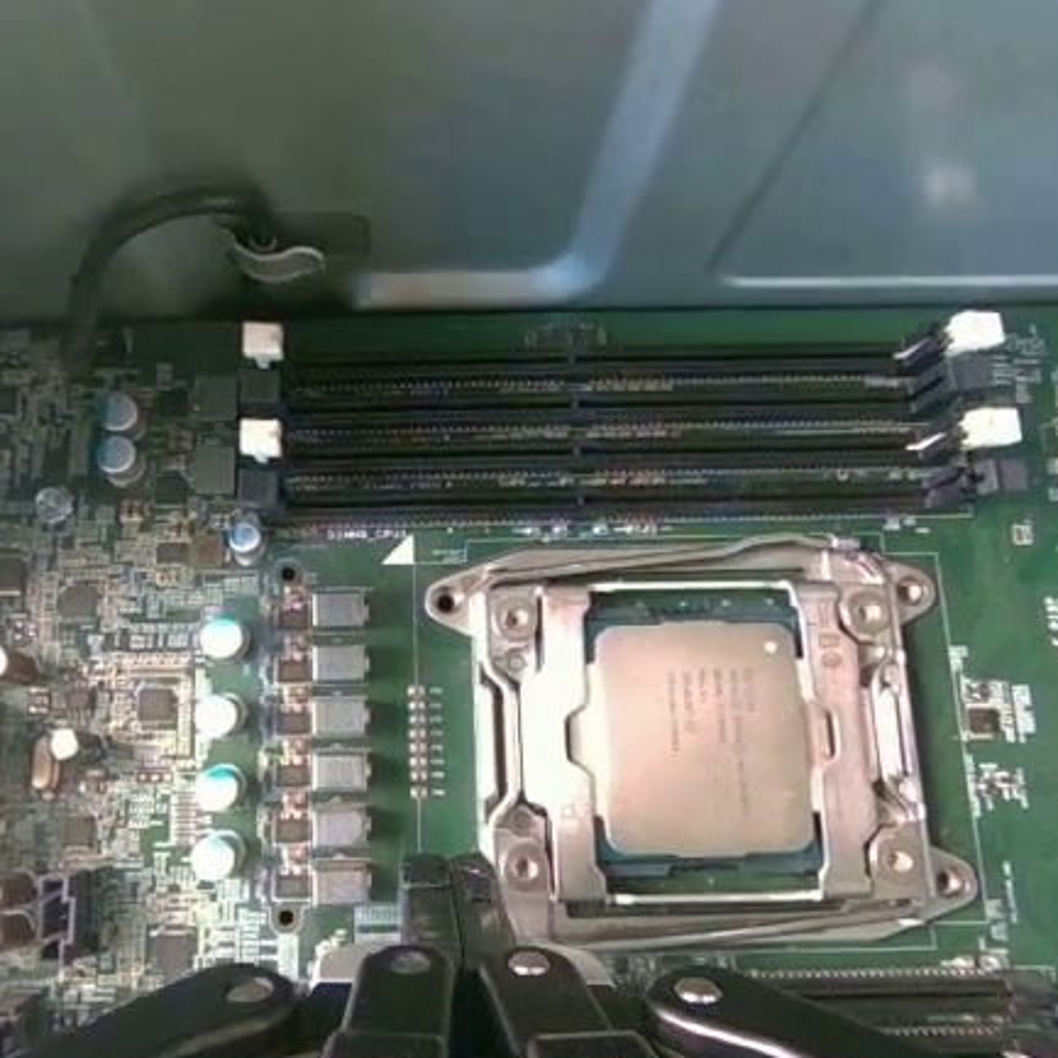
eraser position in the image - Not found.
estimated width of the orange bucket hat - Not in the image.
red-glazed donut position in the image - Red-glazed donut not found.
cpu pixel - 685,751
